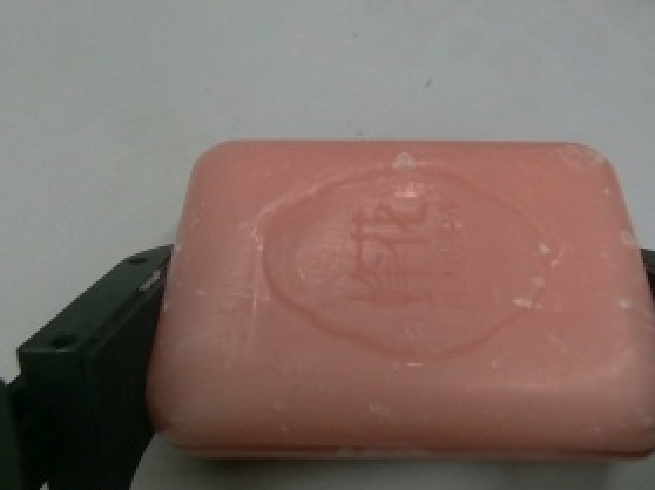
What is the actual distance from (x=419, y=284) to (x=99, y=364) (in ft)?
0.135

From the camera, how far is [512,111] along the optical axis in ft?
0.419

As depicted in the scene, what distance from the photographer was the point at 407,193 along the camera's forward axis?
0.075 metres

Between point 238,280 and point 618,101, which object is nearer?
point 238,280

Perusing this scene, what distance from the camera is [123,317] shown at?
69 millimetres

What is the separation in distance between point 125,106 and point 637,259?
0.121 m

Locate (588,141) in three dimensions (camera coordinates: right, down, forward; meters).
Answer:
(0.064, -0.025, 0.122)

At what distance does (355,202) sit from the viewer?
7.5 cm

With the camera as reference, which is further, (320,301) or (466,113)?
(466,113)

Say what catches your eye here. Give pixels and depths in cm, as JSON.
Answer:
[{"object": "soap bar", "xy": [412, 298], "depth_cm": 6.7}]

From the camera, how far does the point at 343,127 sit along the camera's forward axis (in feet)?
0.418

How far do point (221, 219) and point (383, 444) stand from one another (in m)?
0.038

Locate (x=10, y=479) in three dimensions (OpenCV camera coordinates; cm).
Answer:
(-3.0, 2.2, 5.0)

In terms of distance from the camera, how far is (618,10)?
0.145 m

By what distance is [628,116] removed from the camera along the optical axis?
12.6 cm

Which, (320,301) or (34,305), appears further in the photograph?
(34,305)

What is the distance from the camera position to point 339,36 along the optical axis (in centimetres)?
14.3

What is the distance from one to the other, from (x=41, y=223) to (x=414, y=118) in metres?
0.091
